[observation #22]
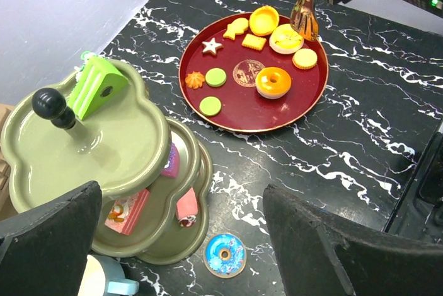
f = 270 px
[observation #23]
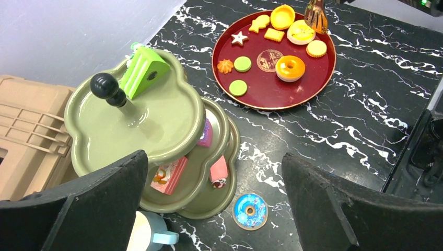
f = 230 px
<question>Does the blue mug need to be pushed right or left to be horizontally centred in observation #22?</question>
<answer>right</answer>
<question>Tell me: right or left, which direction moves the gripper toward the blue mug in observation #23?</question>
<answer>left</answer>
